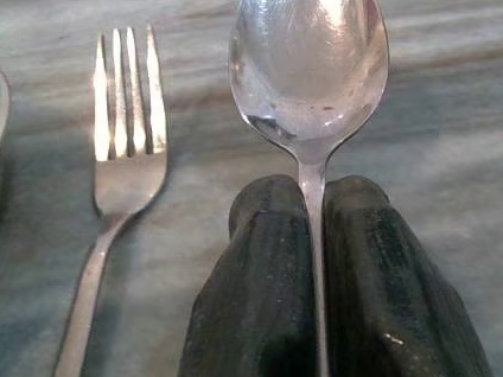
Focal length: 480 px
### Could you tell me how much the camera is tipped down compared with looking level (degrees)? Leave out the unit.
43

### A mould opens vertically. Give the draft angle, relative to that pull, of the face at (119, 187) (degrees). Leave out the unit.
88

